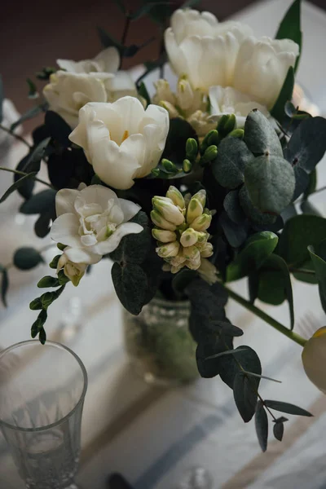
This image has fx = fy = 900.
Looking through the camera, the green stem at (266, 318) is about 70.1 cm away.
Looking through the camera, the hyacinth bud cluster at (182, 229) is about 59.8 cm away.
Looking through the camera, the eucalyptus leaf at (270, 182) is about 56.9 cm away.
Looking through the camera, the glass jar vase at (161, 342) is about 84.0 cm away.
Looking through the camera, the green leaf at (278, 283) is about 73.1 cm away.
